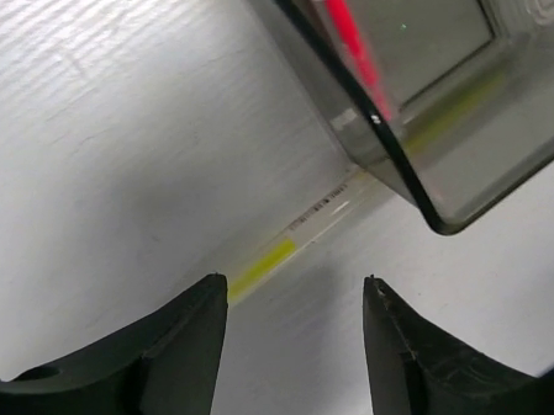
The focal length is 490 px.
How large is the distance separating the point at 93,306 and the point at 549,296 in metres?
0.19

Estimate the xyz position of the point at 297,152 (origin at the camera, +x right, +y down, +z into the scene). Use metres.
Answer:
(0.007, -0.019, 0.165)

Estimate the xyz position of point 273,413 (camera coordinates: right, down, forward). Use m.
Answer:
(-0.001, 0.084, 0.194)

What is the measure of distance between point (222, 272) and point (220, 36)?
0.08 m

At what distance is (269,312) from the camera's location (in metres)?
0.18

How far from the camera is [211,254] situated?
169 mm

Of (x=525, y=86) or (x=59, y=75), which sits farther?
(x=525, y=86)

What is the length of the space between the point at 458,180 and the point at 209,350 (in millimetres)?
78

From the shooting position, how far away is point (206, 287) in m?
0.13

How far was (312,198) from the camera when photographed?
171 mm

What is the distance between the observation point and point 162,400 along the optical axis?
3.47 inches

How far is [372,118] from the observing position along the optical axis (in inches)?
3.99

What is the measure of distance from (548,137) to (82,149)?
0.13 metres

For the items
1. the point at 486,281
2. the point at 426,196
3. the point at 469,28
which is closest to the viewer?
the point at 426,196

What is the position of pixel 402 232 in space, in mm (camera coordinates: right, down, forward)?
(48, 9, 182)

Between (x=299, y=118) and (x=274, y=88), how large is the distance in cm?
1.3

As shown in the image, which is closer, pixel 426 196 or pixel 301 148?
pixel 426 196

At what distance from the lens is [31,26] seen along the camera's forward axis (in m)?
0.14

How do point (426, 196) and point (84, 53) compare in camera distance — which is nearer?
point (426, 196)

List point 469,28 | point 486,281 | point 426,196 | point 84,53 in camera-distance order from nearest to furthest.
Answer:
1. point 426,196
2. point 84,53
3. point 469,28
4. point 486,281

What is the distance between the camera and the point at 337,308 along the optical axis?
7.32 inches

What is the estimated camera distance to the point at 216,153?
0.522 ft
